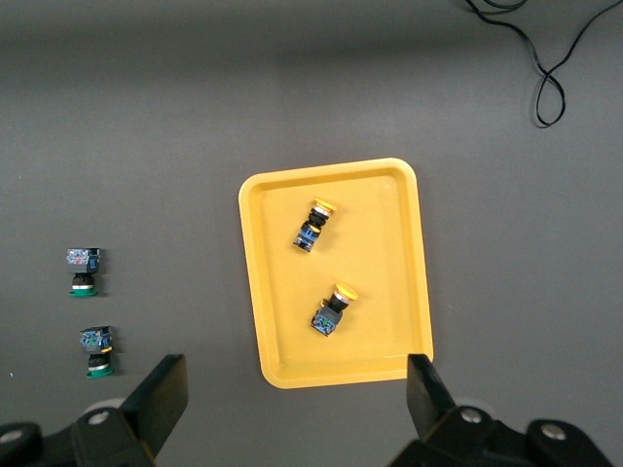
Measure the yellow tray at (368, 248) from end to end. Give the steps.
Physical span ≈ 33.3 cm
Endpoints: (324, 166), (348, 383)
Span in the image = √((348 − 324)² + (383 − 166)²) = 218 px
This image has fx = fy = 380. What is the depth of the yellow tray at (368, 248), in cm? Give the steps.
Depth = focal length × physical span / span in the image = 380 × 33.3 / 218 = 58.0 cm
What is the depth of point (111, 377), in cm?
63.7
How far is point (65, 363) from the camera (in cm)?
64.1
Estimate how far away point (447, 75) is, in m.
0.563
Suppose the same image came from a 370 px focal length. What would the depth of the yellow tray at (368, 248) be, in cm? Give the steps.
Depth = focal length × physical span / span in the image = 370 × 33.3 / 218 = 56.5 cm
